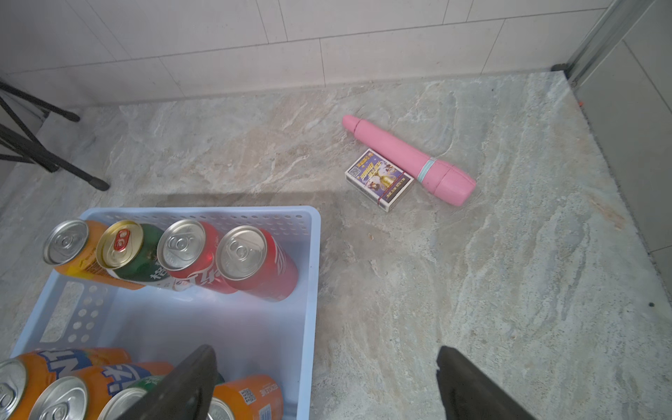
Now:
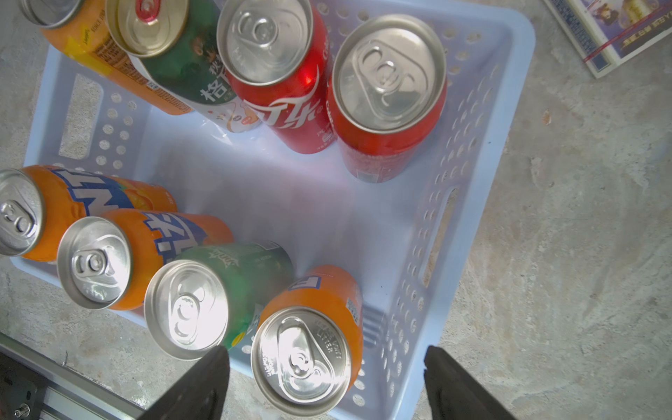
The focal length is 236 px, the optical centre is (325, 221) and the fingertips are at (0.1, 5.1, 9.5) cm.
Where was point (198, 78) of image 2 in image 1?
[148, 270]
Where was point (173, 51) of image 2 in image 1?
[133, 261]
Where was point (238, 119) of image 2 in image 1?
[179, 283]
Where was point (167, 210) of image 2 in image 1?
[121, 362]
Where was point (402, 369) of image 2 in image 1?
out of view
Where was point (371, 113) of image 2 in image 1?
[237, 271]
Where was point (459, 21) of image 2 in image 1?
[287, 212]
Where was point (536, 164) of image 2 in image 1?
[374, 263]
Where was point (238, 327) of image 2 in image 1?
out of view
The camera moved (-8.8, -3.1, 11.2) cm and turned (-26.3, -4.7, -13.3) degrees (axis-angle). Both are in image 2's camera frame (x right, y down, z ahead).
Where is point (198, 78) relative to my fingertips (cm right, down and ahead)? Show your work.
Same point in image 1: (148, 270)
Lens distortion: small, but non-square pixels can throw off triangulation
Estimated depth ~ 15.8 cm
Right of the camera ~ -8.5 cm
Down from the camera ~ -9.0 cm
Offset = (right, down, depth) - fingertips = (-8.5, -9.0, 15.8) - (0.1, 5.1, 9.5) = (-8.6, -14.1, 6.3) cm
Between the fingers? no
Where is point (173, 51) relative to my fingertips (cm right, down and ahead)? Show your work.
Same point in image 1: (133, 261)
Lens distortion: small, but non-square pixels can throw off triangulation
Estimated depth ~ 14.1 cm
Right of the camera ~ -9.1 cm
Down from the camera ~ -9.5 cm
Offset = (right, down, depth) - fingertips = (-9.1, -9.5, 14.1) - (0.1, 5.1, 9.5) = (-9.2, -14.6, 4.6) cm
Between the fingers? no
